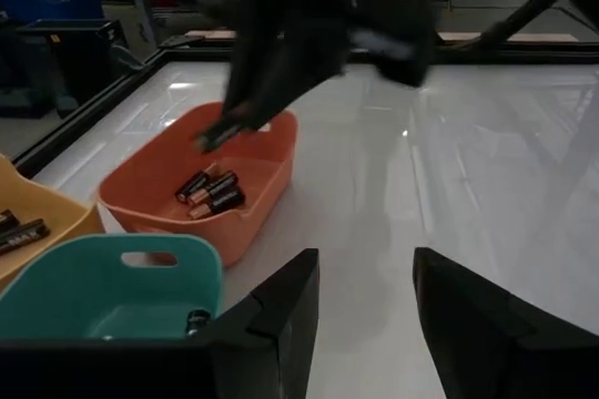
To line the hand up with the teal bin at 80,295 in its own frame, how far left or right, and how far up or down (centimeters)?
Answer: 15.6 centimeters to the left, 6.5 centimeters down
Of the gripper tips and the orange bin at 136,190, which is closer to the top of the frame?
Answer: The orange bin at 136,190
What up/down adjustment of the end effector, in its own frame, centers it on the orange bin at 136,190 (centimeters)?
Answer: 2.8 centimeters down
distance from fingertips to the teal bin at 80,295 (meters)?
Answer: 0.186 meters
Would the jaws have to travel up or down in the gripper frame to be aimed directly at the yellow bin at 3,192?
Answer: Down
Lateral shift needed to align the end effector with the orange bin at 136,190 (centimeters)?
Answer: 15.8 centimeters to the left
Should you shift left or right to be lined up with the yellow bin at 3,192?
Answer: Left
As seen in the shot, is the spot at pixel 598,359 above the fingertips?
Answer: No
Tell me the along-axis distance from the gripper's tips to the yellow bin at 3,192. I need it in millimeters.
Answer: 183 millimeters
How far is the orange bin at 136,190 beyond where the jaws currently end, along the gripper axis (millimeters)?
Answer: 162 millimeters
